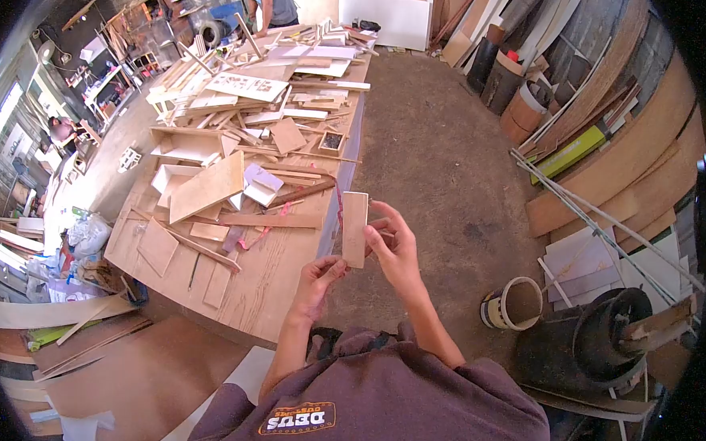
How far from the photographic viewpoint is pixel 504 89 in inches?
75.73

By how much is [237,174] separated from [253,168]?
19.8 centimetres

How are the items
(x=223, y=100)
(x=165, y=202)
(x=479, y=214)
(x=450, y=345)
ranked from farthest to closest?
1. (x=479, y=214)
2. (x=223, y=100)
3. (x=165, y=202)
4. (x=450, y=345)

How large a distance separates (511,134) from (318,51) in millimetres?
1994

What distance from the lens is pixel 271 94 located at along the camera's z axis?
1.000m

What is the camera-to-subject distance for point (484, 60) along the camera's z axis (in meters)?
1.999

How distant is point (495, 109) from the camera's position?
2112 millimetres

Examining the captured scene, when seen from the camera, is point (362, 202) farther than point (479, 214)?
No

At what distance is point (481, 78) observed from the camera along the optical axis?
2.141 metres

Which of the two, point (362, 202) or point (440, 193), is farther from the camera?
point (440, 193)

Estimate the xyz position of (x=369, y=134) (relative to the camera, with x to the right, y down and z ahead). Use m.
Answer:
(0.148, -0.760, 2.094)

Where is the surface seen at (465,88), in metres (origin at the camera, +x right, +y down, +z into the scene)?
(1.346, -1.539, 2.373)

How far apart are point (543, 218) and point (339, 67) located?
6.322 feet

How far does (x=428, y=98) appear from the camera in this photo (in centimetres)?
234.9

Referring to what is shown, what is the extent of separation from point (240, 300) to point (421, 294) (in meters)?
0.675

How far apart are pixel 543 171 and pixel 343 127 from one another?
6.384 feet

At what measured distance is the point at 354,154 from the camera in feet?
6.483

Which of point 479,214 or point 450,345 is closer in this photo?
point 450,345

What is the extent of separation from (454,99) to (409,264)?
2641 millimetres

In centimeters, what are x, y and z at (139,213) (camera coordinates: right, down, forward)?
(-110.2, -3.2, 91.4)

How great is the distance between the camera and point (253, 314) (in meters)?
0.766

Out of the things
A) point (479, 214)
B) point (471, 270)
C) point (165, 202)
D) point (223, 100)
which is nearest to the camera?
point (165, 202)

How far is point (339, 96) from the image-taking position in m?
1.157
